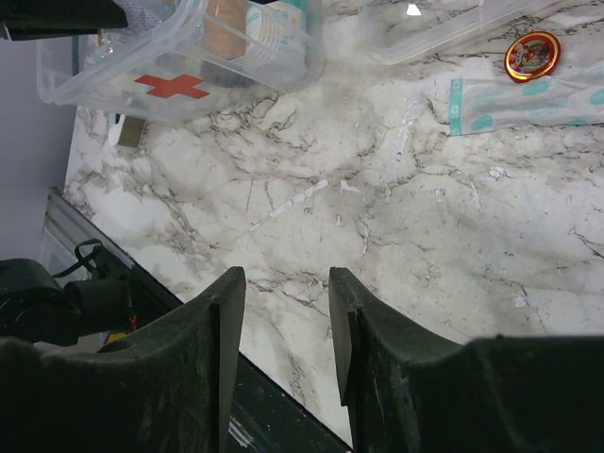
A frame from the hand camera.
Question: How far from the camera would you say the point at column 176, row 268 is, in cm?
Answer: 39.6 centimeters, roughly.

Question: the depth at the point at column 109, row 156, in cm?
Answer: Close to 48.6 centimeters.

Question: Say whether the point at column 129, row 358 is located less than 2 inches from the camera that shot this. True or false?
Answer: False.

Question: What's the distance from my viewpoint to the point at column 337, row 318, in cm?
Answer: The depth is 11.8 centimeters.

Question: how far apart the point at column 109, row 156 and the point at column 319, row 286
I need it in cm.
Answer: About 36.3 centimeters apart.

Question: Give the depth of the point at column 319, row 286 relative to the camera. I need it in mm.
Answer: Somewhere near 284 millimeters.

